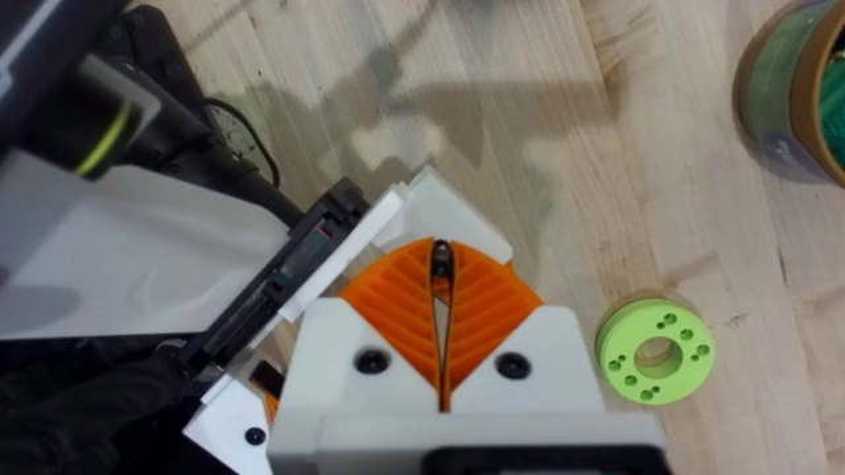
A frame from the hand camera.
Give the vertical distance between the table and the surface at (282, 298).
19.4 cm
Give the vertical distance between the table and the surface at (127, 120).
27.1 cm
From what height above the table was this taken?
37.5 cm
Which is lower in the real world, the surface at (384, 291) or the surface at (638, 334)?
The surface at (638, 334)
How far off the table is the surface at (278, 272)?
19.2 cm
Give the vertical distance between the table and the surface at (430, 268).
25.3 cm
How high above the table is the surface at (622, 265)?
0.0 cm
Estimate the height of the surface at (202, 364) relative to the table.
19.2 cm
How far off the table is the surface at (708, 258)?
0.0 cm
